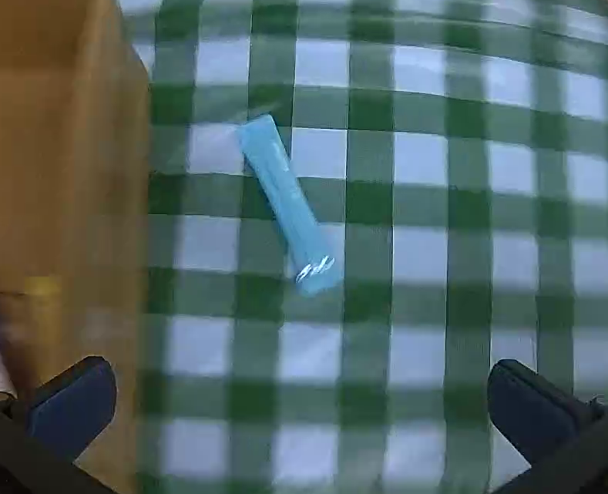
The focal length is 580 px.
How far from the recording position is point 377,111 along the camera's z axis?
33.9cm

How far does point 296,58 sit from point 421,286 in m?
0.157

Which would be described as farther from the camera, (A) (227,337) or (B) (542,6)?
(B) (542,6)

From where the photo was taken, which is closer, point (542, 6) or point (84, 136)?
point (84, 136)

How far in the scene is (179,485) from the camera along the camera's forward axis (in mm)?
294

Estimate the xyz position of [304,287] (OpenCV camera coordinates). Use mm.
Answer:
(0, 22, 320)

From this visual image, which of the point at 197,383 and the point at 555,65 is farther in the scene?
the point at 555,65

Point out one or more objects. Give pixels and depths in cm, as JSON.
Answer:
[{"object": "flat blue sachet", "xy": [289, 206], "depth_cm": 32.6}]

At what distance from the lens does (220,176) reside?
0.330 metres

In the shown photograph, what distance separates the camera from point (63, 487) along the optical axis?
0.222 ft

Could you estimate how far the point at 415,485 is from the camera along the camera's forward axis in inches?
11.84

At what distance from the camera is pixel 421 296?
1.061 feet

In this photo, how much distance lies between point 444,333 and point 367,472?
9.0cm

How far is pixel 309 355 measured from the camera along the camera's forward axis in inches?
12.34

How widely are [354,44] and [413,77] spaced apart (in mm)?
42

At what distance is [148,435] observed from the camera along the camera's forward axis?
0.983 feet

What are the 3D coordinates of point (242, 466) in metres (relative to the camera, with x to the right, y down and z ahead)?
(-0.034, 0.121, 0.298)

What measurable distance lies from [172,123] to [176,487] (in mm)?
212
